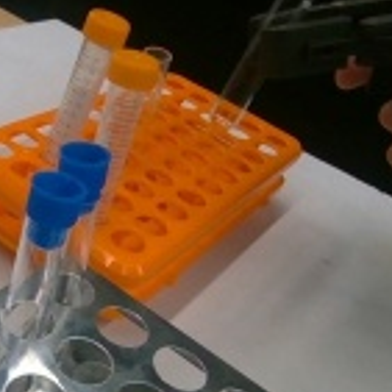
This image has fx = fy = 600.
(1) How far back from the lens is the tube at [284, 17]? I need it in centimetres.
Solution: 29.8 cm
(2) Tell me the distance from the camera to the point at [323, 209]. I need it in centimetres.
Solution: 50.6 cm
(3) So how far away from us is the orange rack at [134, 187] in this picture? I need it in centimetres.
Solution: 33.9 cm
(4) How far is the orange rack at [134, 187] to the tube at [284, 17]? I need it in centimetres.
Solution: 11.4 cm
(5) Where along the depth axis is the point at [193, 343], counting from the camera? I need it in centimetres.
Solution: 21.1 cm
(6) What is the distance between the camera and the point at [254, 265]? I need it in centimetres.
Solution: 40.5 cm
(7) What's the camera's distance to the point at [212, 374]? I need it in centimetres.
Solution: 20.3 cm
